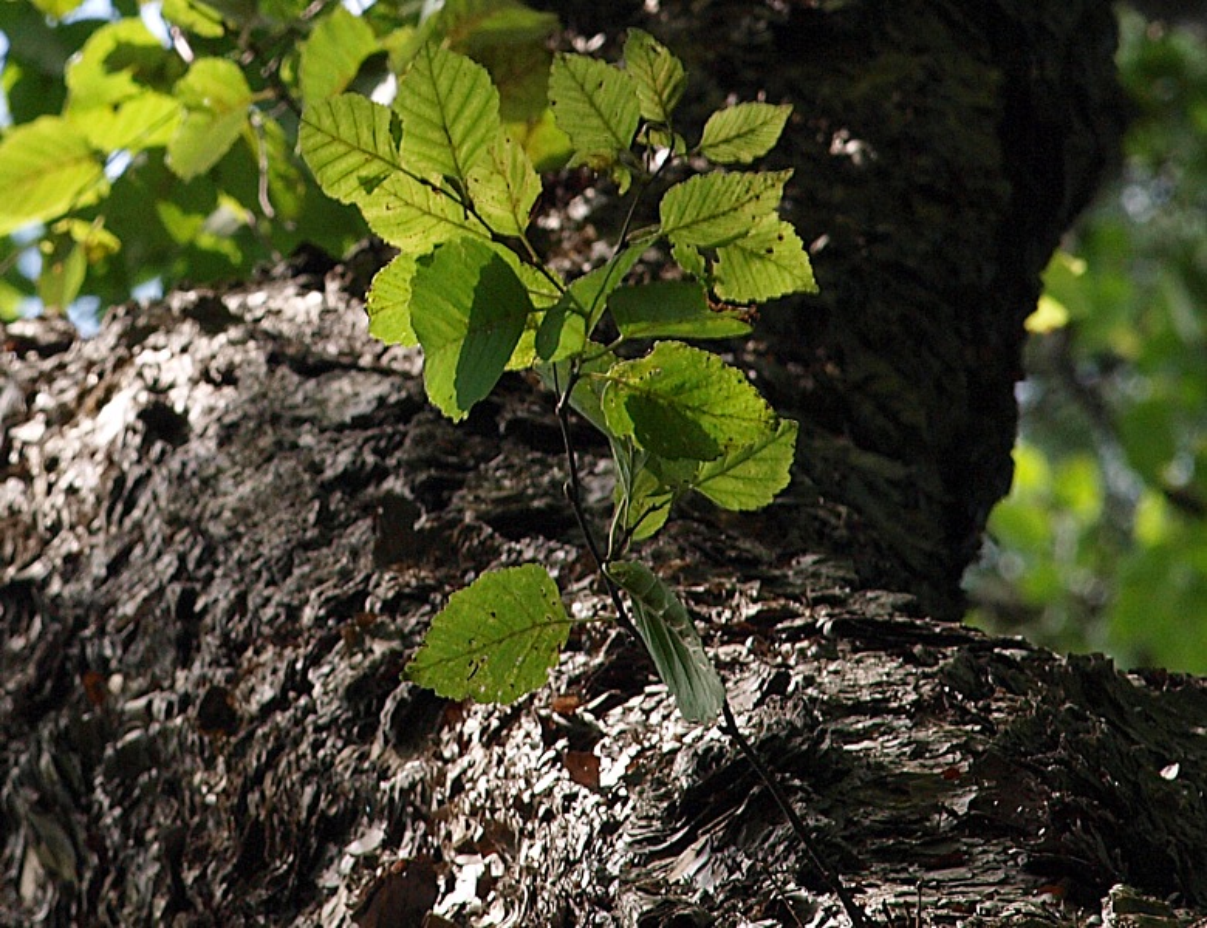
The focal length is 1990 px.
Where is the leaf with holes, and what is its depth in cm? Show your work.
Position in the image: (684, 404)
Endpoints: (604, 388), (776, 421)
Size in the image = sqrt((776 - 604)^2 + (421 - 388)^2) = 175 px
Real size ≈ 6.4 cm
Distance = focal length * real size / size in the image = 1990 * 6.4 / 175 = 72.8 cm
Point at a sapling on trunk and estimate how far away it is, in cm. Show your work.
Position in the image: (554, 327)
Endpoints: (480, 67), (858, 921)
Size in the image = sqrt((858 - 480)^2 + (921 - 67)^2) = 934 px
Real size ≈ 34.9 cm
Distance = focal length * real size / size in the image = 1990 * 34.9 / 934 = 74.4 cm
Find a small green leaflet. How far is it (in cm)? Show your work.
Position in the image: (466, 322)
Endpoints: (455, 419), (474, 240)
Size in the image = sqrt((474 - 455)^2 + (419 - 240)^2) = 180 px
Real size ≈ 6.5 cm
Distance = focal length * real size / size in the image = 1990 * 6.5 / 180 = 71.9 cm
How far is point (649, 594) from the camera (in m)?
0.743
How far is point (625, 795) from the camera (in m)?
0.811
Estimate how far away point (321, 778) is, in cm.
90.9
